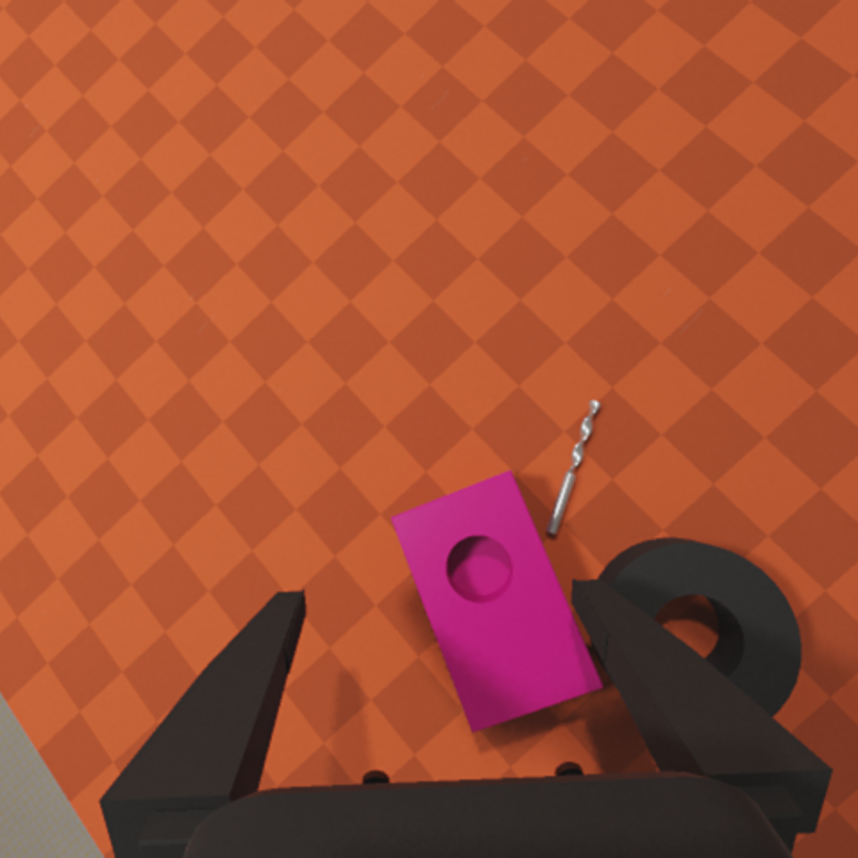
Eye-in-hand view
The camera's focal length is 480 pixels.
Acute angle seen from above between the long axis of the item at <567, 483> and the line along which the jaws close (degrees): 68
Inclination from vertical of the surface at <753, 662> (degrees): 90
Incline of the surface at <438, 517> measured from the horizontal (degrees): 0
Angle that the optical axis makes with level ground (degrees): 81
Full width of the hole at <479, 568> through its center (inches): 1
